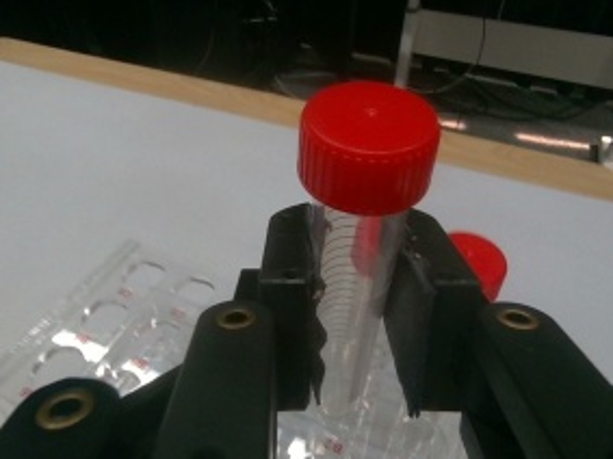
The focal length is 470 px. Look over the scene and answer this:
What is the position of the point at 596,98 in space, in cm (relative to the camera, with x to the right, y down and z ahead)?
(117.5, -53.2, 189.5)

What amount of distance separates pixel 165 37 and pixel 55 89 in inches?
46.12

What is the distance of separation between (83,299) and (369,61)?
2.156 m

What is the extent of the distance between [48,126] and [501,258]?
0.428 meters

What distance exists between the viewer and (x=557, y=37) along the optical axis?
1.447m

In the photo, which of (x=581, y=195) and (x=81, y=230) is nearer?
(x=81, y=230)

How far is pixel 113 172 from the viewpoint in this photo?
1.229ft

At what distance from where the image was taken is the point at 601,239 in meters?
0.335

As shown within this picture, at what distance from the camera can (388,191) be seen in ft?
0.199

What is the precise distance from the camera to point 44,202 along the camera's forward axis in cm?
34.3

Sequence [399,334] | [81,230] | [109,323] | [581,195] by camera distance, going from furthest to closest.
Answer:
[581,195]
[81,230]
[109,323]
[399,334]

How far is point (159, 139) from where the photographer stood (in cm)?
41.6

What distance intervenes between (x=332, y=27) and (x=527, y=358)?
189.0 cm

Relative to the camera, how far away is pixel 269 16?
6.147 feet

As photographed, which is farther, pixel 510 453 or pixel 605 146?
pixel 605 146

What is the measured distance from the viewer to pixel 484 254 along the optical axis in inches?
5.10

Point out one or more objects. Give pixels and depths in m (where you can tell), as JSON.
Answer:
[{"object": "red cap", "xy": [369, 150], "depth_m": 0.057}, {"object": "clear plastic rack", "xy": [105, 330]}]

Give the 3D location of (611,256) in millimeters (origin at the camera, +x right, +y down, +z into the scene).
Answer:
(208, 18, 321)
